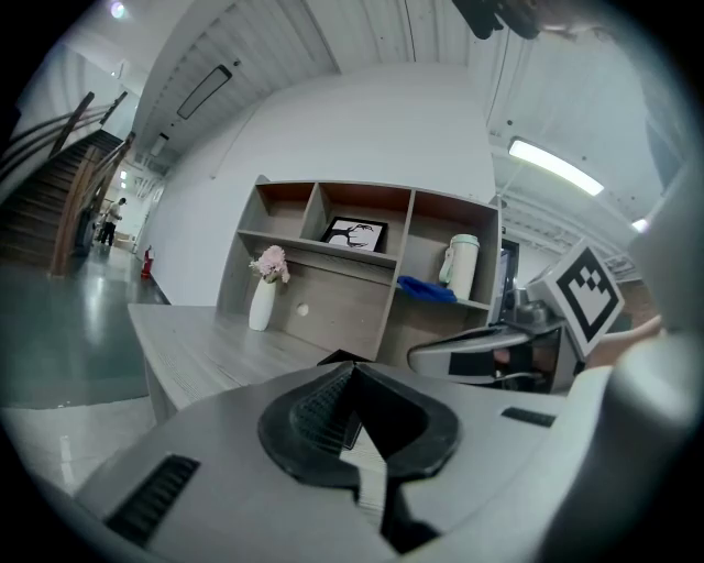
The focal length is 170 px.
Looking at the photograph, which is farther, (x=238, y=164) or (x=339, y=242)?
(x=238, y=164)

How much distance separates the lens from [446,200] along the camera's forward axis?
403mm

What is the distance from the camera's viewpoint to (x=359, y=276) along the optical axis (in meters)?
0.545

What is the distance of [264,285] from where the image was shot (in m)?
0.536

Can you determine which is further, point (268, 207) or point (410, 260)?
point (268, 207)

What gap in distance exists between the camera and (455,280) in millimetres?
412

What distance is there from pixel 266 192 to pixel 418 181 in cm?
62.7

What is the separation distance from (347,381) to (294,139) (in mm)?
1238

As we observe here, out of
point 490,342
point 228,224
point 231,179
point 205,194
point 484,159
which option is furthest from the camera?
point 205,194

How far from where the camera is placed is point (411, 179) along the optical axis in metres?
0.564

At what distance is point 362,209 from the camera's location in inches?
22.77

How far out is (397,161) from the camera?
0.591 meters

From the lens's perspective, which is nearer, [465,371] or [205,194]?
[465,371]

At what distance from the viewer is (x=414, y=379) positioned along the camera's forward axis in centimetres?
7.6

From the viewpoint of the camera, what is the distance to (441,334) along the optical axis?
470mm

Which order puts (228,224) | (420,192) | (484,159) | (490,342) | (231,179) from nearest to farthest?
1. (490,342)
2. (420,192)
3. (484,159)
4. (228,224)
5. (231,179)

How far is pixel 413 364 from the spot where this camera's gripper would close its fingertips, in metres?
0.060

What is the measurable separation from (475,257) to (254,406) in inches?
21.16

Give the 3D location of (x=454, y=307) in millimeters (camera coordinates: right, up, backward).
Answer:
(327, -81, -466)

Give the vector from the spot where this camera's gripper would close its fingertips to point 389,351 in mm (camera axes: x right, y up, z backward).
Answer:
(121, -173, -396)

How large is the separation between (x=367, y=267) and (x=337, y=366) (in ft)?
1.484

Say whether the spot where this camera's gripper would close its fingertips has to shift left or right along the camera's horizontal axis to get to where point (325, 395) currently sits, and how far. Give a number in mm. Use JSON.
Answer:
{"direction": "left", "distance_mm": 20}

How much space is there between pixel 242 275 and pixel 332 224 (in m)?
0.437

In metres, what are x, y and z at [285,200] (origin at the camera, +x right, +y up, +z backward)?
(-0.289, 0.362, -0.672)

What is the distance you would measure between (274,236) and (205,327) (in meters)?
0.359

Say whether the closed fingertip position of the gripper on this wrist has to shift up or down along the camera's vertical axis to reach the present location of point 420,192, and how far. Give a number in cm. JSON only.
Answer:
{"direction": "up", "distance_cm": 30.2}

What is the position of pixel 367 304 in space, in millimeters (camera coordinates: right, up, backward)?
(58, -74, -539)
